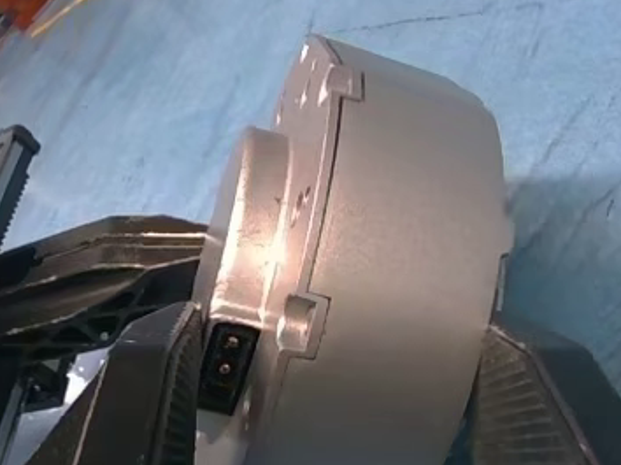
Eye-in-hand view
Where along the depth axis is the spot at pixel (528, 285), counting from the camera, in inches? roughly 5.8in
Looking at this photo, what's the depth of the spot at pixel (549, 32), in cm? roughly 18.4cm
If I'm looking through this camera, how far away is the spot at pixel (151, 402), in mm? roughly 70mm
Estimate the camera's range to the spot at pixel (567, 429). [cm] roughly 7.0cm
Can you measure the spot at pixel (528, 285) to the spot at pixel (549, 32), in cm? roughly 7.3cm
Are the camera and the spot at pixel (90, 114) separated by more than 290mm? yep
